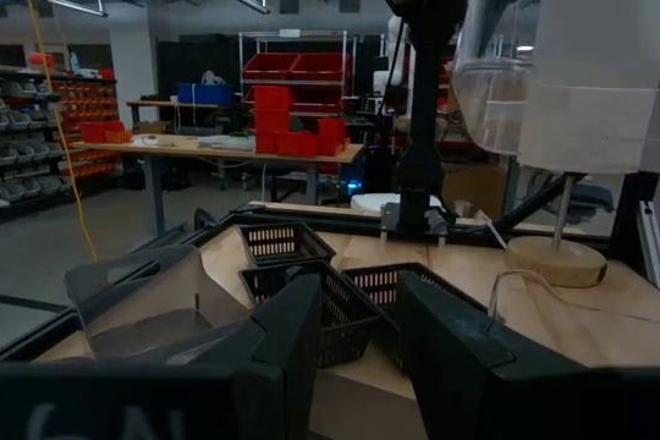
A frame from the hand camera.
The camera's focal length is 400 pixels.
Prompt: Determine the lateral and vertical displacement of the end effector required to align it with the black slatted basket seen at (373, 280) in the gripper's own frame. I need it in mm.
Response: 43 millimeters right, then 181 millimeters down

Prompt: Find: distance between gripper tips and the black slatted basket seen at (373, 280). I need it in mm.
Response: 392 millimeters

